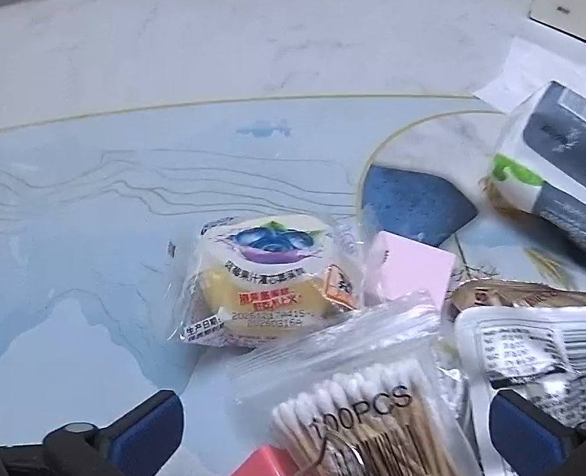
1. Please determine whether point (166, 429) is closer to the camera than point (398, 454).
Yep.
2. Please determine whether point (42, 404) is closer to the camera than point (402, 70).
Yep.
3. Please determine whether point (274, 451) is closer to the camera than point (556, 72).
Yep.
4. depth of point (112, 47)
Answer in centimetres. Tell me briefly.
The depth is 43.5 centimetres.
5. What's the 3D distance point (42, 404) to point (166, 429), in centimetres? Tell me briefly.
11.3 centimetres
